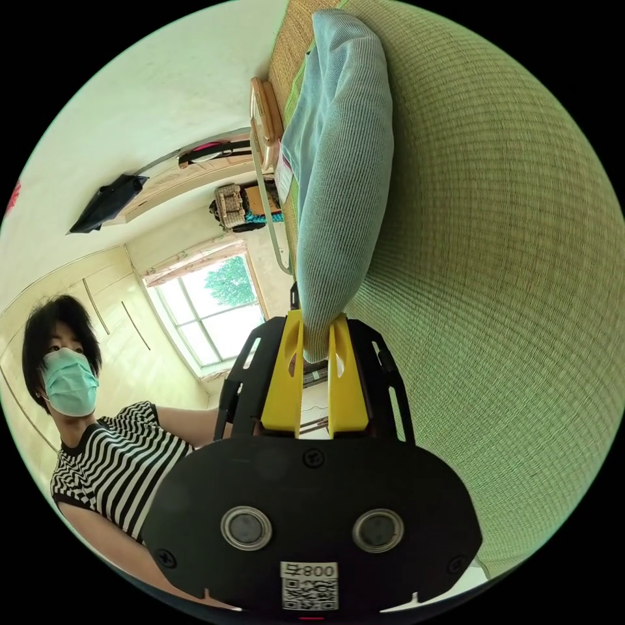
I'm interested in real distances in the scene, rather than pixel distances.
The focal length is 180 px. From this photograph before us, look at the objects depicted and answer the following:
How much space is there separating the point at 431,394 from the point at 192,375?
537.6 centimetres

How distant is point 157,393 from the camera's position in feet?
9.07

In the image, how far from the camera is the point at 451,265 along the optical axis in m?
0.14

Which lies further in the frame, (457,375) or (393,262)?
(393,262)

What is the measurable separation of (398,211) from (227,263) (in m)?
3.76

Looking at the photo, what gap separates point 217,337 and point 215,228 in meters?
2.56

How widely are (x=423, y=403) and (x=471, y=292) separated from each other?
181 mm

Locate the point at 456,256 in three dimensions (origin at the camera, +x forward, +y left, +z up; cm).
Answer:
(13.6, -13.2, 5.7)

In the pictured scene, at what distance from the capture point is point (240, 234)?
2.97 m

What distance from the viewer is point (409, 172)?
0.14 m

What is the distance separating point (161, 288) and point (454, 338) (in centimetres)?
466.8

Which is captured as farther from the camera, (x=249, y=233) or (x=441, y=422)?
(x=249, y=233)

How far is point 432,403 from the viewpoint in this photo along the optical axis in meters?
0.21

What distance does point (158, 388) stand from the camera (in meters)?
2.83

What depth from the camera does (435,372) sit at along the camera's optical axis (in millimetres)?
197

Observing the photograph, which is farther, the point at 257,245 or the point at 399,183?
the point at 257,245

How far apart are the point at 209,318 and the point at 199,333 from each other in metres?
0.51

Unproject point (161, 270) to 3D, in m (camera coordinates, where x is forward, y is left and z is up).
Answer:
(2.741, 2.996, 0.926)

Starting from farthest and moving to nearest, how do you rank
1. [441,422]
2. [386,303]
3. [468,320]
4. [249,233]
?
1. [249,233]
2. [386,303]
3. [441,422]
4. [468,320]

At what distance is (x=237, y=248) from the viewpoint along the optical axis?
10.139 ft

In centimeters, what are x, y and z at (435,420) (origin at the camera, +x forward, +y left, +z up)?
(20.5, -17.3, -14.8)

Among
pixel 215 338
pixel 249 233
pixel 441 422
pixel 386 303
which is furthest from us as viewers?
pixel 215 338

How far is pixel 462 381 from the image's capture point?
0.16 meters
